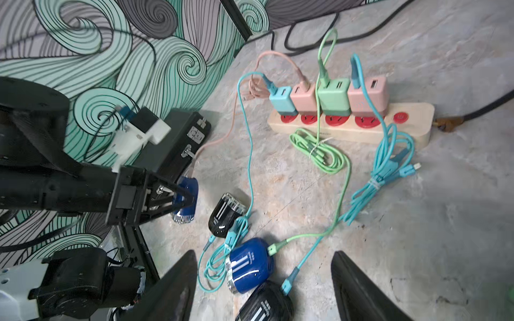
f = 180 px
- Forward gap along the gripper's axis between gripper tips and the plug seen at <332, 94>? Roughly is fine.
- About 8 inches
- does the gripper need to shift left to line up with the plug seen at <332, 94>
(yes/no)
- No
